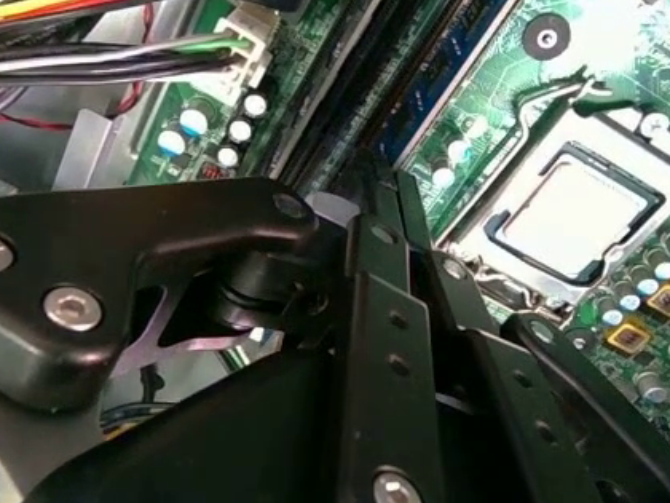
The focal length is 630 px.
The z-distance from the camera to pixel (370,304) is 9.5 cm.
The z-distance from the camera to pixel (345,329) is 9.0 cm.
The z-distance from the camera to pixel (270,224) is 11.3 cm.
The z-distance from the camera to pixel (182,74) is 13.4 cm.
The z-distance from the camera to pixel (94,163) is 19.6 cm.
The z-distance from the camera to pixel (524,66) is 16.4 cm.
